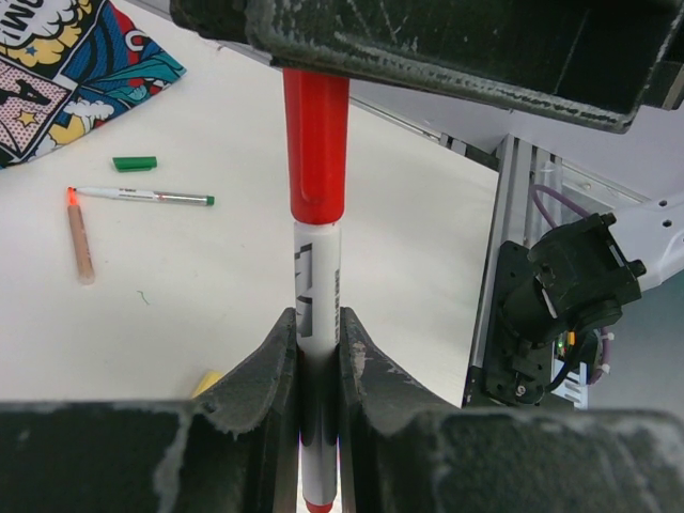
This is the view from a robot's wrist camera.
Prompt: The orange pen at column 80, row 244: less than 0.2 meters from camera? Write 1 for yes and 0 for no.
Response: 0

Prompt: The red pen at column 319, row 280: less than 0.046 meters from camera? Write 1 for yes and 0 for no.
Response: 0

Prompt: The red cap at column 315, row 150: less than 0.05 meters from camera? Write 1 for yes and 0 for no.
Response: 0

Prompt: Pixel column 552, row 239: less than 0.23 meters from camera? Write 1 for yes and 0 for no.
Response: 0

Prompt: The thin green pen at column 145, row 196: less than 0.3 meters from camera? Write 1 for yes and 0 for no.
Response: 0

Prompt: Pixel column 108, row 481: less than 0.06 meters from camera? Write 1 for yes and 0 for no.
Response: 1

